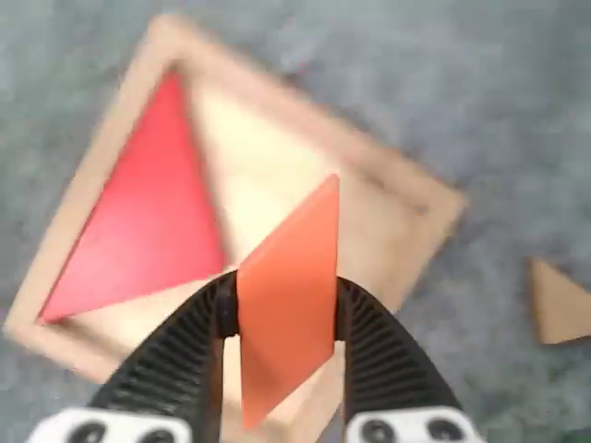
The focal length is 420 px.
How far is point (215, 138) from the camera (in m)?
0.15
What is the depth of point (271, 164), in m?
0.15
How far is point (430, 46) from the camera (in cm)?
14.8
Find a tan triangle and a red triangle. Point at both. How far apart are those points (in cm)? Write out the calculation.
Tan triangle: at (558, 301), depth ≈ 15.6 cm
Red triangle: at (147, 211), depth ≈ 15.2 cm
Gap in the image plane ≈ 15.5 cm
Depth gap = 15.6 - 15.2 = 0.4 cm
Straight-line distance = sqrt(gap in the image plane^2 + depth gap^2) = sqrt(15.5^2 + 0.4^2) = 15.5 cm
